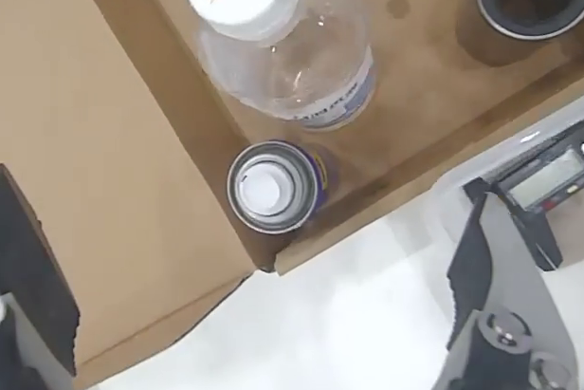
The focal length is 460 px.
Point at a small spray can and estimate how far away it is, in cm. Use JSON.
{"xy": [278, 184], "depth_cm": 19.8}
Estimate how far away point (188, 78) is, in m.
0.306
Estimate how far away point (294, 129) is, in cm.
30.1
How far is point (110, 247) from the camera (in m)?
0.300
